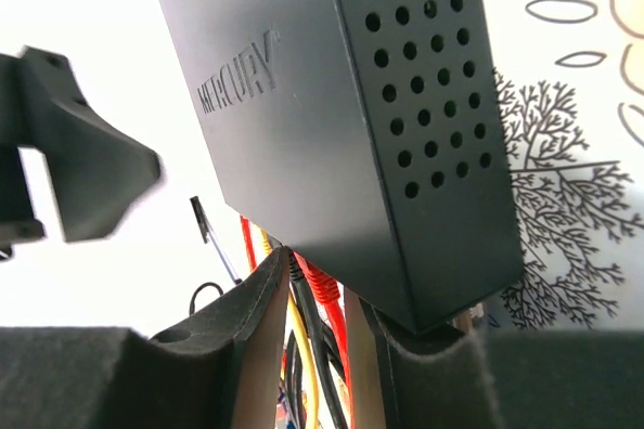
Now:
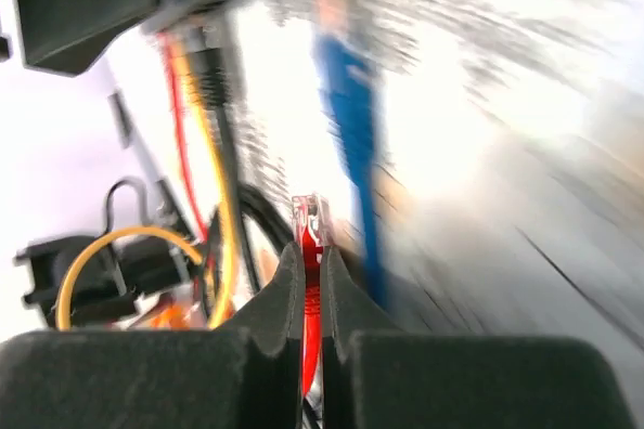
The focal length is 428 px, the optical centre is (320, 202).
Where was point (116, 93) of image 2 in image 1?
[198, 198]
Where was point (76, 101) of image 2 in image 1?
[164, 209]
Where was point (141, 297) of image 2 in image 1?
hidden
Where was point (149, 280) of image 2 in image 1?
hidden
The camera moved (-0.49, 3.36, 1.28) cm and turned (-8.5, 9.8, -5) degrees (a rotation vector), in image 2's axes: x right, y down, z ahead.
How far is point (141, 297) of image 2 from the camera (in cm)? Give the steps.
In image 1: hidden, so can't triangulate
Depth ≈ 42.3 cm
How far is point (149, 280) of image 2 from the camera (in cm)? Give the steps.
In image 1: hidden, so can't triangulate
Depth ≈ 42.2 cm
